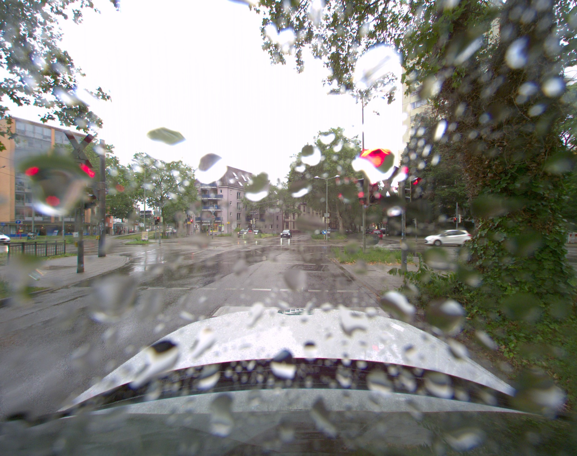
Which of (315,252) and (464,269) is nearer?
(464,269)

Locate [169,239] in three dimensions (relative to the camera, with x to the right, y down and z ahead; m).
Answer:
(-20.06, 2.00, 35.25)

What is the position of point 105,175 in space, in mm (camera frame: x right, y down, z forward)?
(-6972, -1874, 8049)

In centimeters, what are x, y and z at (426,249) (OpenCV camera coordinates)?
(406, 69, 656)

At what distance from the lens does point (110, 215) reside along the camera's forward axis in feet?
26.8

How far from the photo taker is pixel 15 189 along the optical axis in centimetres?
4153

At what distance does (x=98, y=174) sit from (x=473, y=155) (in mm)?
10975

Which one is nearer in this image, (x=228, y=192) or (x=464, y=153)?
(x=464, y=153)

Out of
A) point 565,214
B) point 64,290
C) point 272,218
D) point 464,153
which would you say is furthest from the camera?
point 272,218

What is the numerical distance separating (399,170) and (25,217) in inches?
2617

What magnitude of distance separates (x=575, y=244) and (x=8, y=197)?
3360 inches

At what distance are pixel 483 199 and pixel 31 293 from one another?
34211 millimetres

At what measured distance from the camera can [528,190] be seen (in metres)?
22.8

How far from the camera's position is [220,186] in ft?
175

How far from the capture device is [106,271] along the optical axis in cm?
784

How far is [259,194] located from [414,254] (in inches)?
2049

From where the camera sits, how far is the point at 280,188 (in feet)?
212

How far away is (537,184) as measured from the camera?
21.9m

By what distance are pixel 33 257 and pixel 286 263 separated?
13772 millimetres

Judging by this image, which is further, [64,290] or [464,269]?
[64,290]

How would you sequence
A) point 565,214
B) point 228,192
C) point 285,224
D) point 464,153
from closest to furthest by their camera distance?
point 464,153 < point 565,214 < point 228,192 < point 285,224

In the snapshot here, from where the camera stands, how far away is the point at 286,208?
6407 cm

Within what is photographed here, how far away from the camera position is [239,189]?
56819mm
